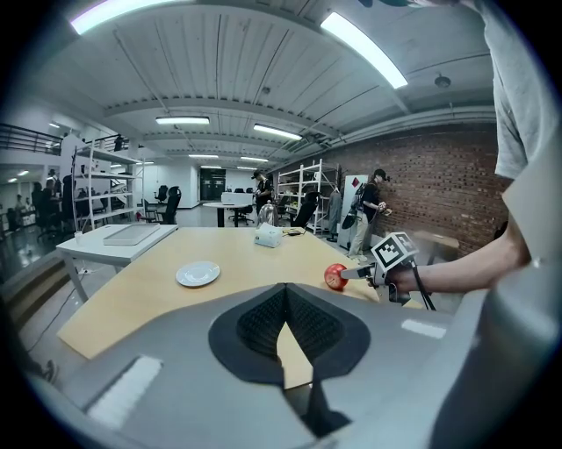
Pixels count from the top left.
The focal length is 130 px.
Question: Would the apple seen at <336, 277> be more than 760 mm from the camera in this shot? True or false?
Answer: false

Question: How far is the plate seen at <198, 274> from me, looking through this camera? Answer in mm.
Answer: 395 mm

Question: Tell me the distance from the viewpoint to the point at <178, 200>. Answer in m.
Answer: 1.937 m

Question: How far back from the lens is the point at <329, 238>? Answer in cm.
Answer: 319.9 cm

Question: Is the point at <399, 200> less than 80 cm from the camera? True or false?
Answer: false

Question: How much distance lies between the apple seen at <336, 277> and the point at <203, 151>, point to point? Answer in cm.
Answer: 614.1 cm

